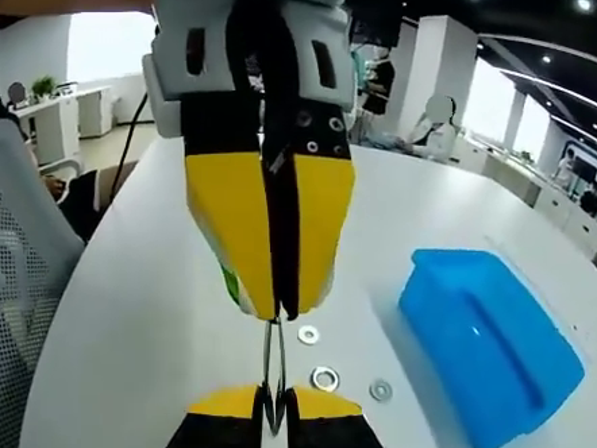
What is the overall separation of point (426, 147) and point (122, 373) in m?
2.37

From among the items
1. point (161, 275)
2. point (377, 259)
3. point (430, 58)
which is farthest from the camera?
point (430, 58)

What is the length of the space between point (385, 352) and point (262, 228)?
0.548ft

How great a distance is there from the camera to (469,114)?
4.14m

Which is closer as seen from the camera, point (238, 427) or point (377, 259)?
point (238, 427)

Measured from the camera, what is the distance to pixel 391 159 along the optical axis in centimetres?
72.5

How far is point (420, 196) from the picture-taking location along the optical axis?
0.51 m

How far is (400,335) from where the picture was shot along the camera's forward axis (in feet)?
0.68

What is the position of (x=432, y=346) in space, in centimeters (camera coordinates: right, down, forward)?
(10.6, 9.1, 18.9)

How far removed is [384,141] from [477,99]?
3529 mm

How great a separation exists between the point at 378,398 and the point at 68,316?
23.3 centimetres

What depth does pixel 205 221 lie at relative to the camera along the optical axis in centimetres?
7.1

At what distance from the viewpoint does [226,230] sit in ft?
0.23

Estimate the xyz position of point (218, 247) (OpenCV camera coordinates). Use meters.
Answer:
(-0.021, 0.006, 0.073)

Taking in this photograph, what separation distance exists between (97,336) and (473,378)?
259mm

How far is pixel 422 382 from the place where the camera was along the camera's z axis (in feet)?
0.55

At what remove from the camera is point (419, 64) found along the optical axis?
355.4 cm

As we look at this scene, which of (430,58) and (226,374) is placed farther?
(430,58)

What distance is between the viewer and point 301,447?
2.37 inches

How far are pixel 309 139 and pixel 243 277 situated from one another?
1.82 inches

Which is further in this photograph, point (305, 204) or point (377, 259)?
point (377, 259)

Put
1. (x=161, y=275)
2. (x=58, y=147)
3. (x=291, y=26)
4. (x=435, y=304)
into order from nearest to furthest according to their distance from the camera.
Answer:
(x=291, y=26) < (x=435, y=304) < (x=161, y=275) < (x=58, y=147)

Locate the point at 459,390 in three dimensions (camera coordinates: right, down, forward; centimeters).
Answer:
(11.7, 11.1, 15.1)
